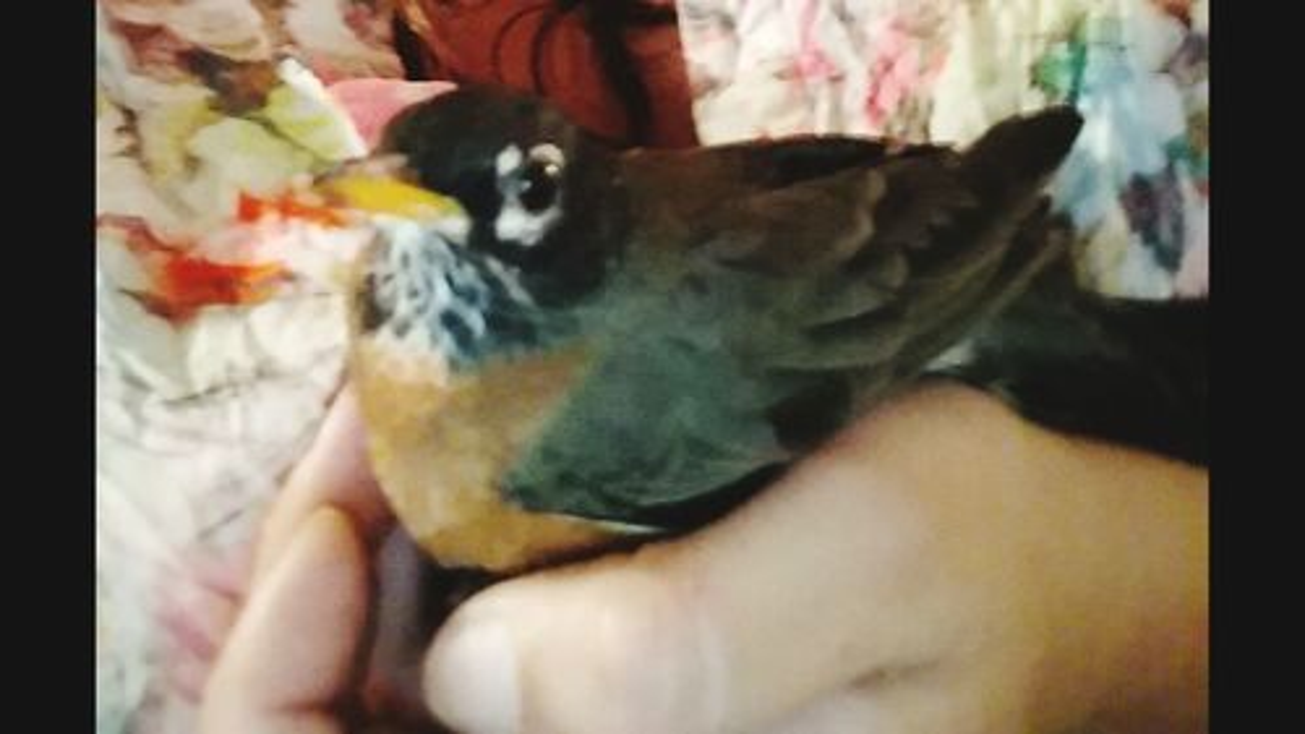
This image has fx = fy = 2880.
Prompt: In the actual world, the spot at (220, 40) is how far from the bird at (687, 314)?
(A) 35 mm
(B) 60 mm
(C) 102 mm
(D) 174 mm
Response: (C) 102 mm

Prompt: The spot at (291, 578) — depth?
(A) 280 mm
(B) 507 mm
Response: (B) 507 mm

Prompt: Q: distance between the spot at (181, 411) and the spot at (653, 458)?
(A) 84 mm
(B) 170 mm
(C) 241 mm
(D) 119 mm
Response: (A) 84 mm

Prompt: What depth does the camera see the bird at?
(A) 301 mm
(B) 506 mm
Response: (B) 506 mm

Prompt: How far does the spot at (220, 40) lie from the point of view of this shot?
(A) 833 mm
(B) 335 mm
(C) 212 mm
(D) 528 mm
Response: (D) 528 mm

